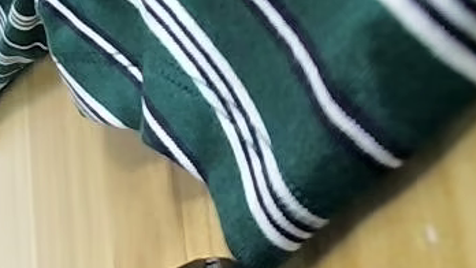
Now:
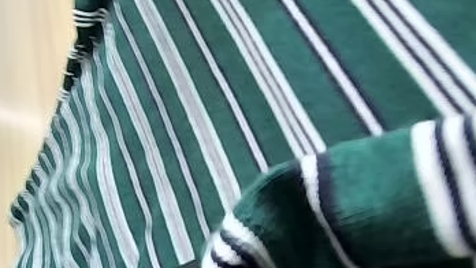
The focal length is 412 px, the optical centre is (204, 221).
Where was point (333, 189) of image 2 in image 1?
moved
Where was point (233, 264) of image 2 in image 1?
moved
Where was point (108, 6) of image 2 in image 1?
out of view
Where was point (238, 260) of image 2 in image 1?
moved
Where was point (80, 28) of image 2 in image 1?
out of view
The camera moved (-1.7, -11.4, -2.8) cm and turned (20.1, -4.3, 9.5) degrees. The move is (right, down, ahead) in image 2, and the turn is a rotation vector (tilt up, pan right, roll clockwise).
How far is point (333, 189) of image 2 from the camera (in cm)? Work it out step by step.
In image 1: it moved, so can't triangulate
Depth by eye ≈ 6.8 cm
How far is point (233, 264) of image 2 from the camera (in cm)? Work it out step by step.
In image 1: it moved, so can't triangulate
Depth by eye ≈ 7.6 cm
